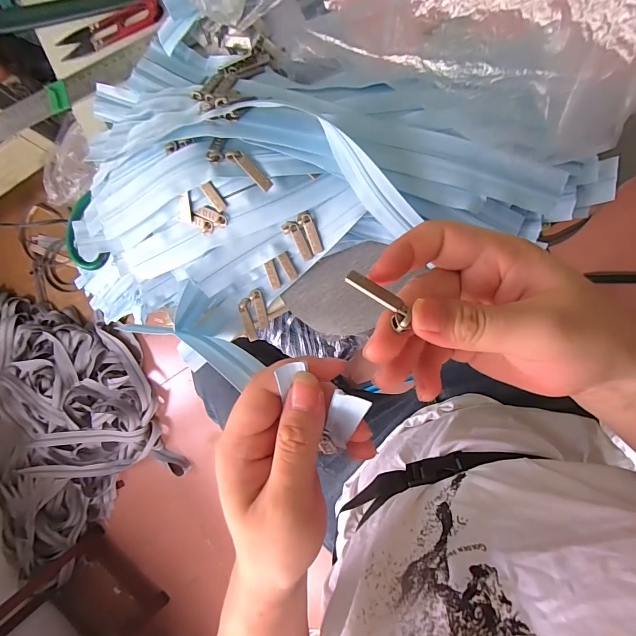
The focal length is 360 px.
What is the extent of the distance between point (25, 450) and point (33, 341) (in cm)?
35.6

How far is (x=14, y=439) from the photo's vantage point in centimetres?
111.6

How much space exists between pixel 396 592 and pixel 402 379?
0.168m

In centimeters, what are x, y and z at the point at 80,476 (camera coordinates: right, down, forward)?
(-75.5, 50.7, 109.9)

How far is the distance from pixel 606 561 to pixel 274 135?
0.345 metres

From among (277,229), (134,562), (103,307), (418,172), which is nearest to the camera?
(418,172)

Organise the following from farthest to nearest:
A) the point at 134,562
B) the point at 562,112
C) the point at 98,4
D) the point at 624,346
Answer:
1. the point at 134,562
2. the point at 98,4
3. the point at 562,112
4. the point at 624,346

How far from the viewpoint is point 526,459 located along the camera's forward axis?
0.310m

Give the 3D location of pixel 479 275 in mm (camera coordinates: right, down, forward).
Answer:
(85, -22, 189)

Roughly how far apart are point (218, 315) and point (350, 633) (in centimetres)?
27.4

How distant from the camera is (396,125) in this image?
0.921 feet

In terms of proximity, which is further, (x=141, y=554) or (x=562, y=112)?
(x=141, y=554)

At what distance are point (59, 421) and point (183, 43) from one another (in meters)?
1.129

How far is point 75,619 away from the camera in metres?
1.072

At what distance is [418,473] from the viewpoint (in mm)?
347

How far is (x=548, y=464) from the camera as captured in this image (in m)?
0.304

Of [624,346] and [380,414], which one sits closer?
[624,346]

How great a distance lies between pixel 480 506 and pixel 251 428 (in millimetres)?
210

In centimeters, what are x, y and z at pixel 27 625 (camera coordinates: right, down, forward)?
(-83.1, 88.0, 96.2)

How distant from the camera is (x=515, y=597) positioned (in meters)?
0.201

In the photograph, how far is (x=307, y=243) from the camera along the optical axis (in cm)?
32.1

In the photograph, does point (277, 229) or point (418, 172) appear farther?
point (277, 229)

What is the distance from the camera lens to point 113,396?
3.585ft
